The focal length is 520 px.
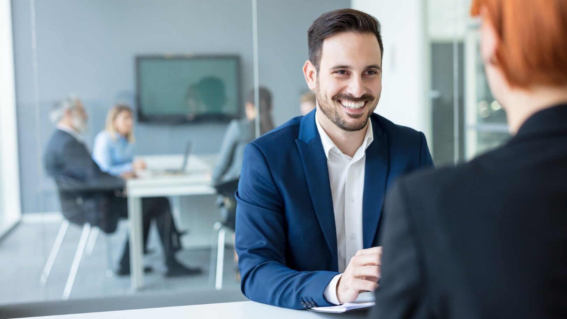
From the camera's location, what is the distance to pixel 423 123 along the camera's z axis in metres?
4.17

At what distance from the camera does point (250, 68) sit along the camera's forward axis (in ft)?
11.6

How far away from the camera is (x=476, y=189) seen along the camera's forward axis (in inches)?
22.6

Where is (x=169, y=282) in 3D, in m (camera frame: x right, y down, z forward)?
(-0.79, 0.85, 3.58)

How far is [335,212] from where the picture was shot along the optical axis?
1591 mm

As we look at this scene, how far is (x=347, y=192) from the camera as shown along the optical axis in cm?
160

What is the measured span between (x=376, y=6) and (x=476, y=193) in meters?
3.62

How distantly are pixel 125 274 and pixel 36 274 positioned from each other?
0.57 metres

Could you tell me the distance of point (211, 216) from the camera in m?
3.56

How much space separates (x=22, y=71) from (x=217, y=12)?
4.26 feet

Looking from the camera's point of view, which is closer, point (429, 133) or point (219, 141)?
point (219, 141)

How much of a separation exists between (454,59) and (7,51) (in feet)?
10.6

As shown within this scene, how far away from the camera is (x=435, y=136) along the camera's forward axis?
4203 millimetres

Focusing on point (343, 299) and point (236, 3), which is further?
point (236, 3)

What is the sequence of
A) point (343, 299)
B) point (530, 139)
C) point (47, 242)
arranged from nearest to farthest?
point (530, 139) < point (343, 299) < point (47, 242)

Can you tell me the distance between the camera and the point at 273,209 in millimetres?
1479

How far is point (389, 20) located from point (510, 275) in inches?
150

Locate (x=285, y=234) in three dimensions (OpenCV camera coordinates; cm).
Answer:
(1, 22, 151)

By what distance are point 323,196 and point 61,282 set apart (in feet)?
8.49

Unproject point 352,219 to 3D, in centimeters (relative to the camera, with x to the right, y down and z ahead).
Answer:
(21, 18, 159)

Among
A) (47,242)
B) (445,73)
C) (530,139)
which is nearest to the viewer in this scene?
(530,139)

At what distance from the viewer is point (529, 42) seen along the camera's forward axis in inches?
22.6

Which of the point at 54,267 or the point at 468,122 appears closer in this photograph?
the point at 54,267
